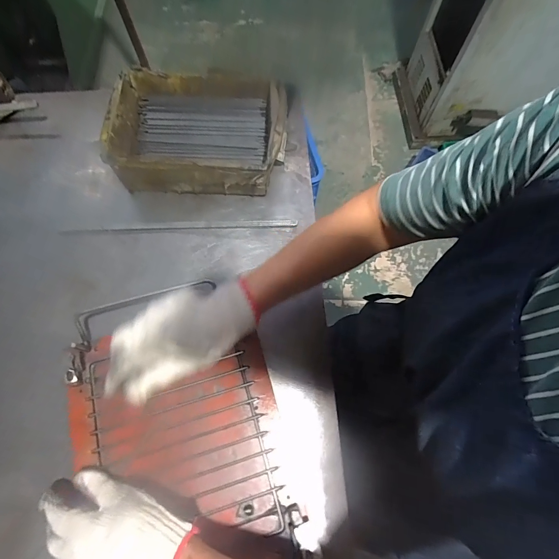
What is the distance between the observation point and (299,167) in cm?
55.5

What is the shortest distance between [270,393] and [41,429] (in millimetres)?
288

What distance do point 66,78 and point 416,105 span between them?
1569 millimetres

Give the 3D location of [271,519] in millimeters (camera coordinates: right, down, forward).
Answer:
(-9, 269, 371)

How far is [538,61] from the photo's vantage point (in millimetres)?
1028

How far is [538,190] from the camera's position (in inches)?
8.66

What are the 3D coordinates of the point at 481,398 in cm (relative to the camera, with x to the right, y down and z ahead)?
(15.0, 8.9, 24.6)

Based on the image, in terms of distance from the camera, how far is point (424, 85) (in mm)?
1328

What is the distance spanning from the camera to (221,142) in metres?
0.539

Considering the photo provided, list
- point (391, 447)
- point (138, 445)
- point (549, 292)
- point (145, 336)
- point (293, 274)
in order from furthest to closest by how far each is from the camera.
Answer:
point (391, 447) → point (138, 445) → point (293, 274) → point (145, 336) → point (549, 292)

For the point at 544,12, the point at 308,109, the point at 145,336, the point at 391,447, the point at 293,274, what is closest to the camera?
the point at 145,336

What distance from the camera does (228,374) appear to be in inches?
16.78

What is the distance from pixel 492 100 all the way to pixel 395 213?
1.174m

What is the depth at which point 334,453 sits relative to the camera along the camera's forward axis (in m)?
0.414

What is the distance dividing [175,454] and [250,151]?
0.446 meters

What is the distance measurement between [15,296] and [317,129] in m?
1.293

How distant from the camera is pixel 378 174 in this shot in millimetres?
1376

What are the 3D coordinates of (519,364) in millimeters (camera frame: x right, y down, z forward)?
(165, 59, 228)

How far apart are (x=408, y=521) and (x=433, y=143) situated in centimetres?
135.5

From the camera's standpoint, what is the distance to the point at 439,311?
0.954 feet

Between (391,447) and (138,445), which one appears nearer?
(138,445)

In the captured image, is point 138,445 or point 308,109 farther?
point 308,109
